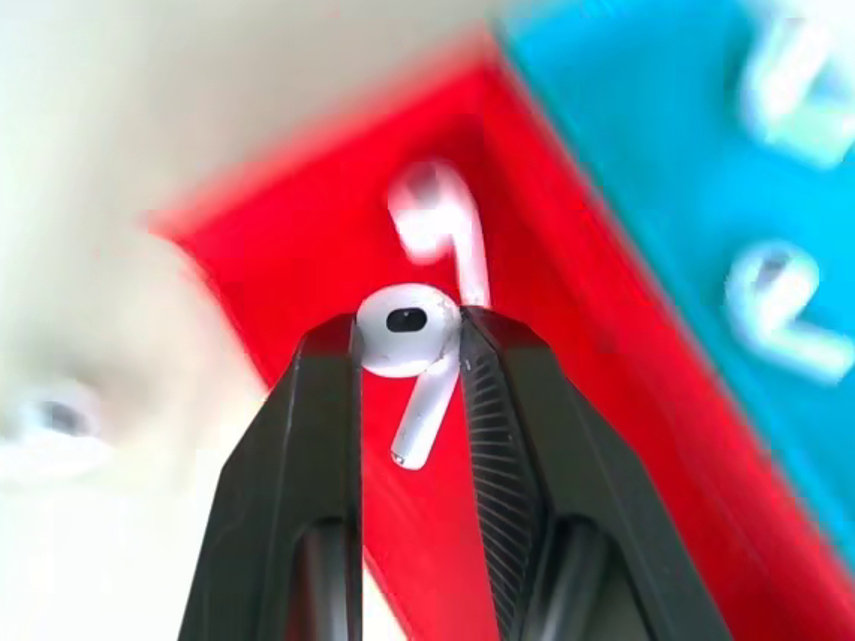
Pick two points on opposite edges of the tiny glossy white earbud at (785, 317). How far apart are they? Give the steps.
True span ≈ 3.5 cm
Endpoints: (749, 247), (818, 380)
Apparent span = √((818 - 749)² + (380 - 247)²) = 150 px
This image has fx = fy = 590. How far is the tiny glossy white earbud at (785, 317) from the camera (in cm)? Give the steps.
Distance from the camera = focal length × true span / apparent span = 590 × 3.5 / 150 = 13.8 cm
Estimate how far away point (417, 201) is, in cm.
13.8
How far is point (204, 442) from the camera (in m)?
0.151
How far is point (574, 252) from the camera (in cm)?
14.4
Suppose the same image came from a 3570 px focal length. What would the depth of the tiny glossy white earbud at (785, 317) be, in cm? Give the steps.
Distance from the camera = focal length × true span / apparent span = 3570 × 3.5 / 150 = 83.3 cm
